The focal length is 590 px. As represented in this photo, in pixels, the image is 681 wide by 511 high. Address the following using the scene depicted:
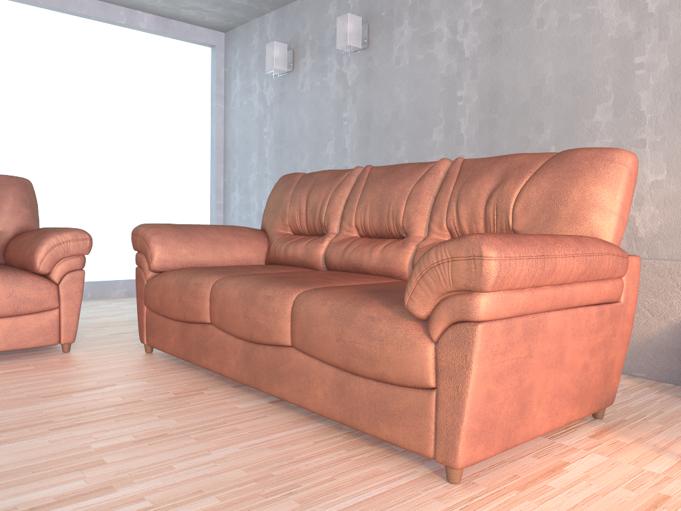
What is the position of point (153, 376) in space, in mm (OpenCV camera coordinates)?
(-802, 522, 2535)

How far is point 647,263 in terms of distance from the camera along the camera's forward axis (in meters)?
2.63

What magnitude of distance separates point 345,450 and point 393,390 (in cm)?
26

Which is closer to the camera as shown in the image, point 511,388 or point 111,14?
point 511,388

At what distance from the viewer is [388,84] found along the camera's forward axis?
4.04 metres

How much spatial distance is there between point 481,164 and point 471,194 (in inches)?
6.5

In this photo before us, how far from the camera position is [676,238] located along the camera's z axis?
2.70 metres

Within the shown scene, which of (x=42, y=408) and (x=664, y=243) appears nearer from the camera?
(x=42, y=408)

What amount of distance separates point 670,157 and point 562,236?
141 cm

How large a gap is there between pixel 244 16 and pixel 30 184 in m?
2.56

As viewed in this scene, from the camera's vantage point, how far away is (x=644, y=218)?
2803 mm

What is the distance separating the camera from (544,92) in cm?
317

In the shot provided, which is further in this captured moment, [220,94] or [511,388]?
[220,94]

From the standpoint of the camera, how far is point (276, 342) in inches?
81.5

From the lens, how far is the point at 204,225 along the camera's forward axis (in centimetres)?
316

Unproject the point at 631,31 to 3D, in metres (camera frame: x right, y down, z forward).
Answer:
(1.40, -1.07, 2.83)

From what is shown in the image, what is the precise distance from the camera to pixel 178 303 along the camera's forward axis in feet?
8.52

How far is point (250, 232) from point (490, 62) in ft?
5.58

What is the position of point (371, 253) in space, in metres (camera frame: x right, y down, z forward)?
(0.13, -0.01, 2.55)

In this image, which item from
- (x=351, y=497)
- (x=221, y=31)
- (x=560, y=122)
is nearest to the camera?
(x=351, y=497)

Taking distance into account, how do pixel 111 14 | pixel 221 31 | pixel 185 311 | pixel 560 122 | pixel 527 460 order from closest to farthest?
pixel 527 460 → pixel 185 311 → pixel 560 122 → pixel 111 14 → pixel 221 31

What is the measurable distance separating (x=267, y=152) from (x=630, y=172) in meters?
3.61

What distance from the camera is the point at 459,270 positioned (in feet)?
4.79
